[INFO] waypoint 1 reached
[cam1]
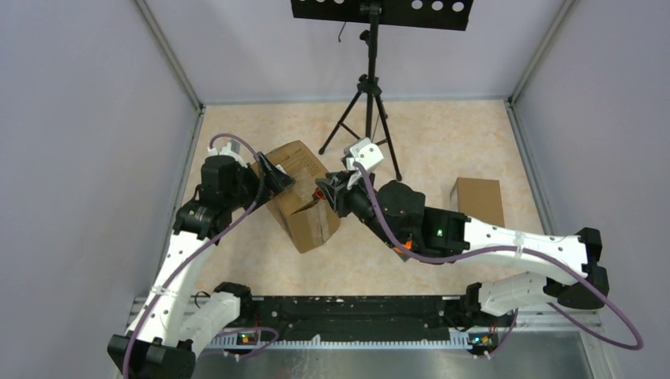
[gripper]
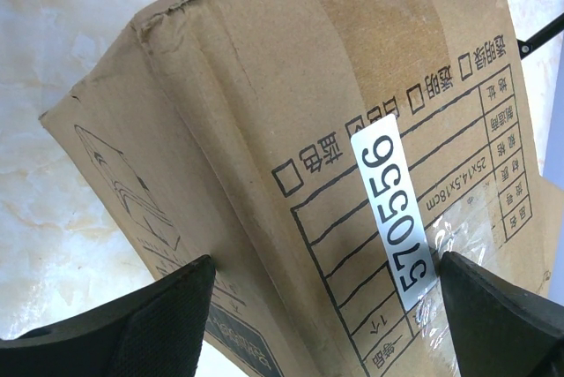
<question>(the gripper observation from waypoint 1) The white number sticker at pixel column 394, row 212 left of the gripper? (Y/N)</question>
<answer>N</answer>
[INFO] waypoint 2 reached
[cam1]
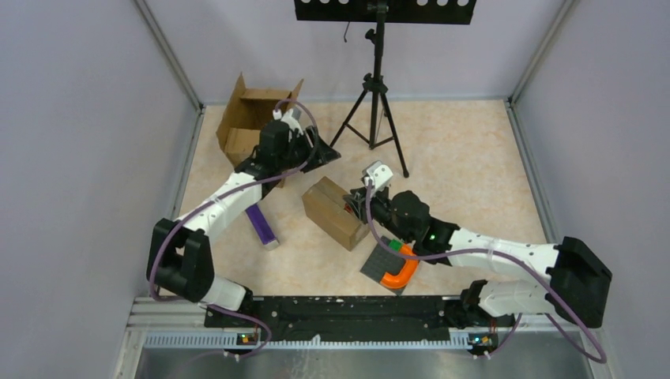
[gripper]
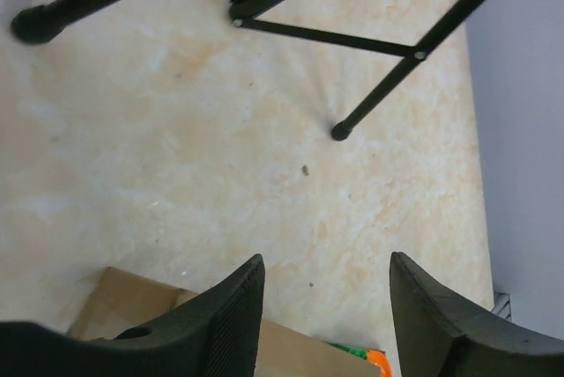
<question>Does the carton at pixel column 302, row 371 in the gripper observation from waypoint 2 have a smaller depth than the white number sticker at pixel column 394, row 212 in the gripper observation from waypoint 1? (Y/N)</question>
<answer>N</answer>
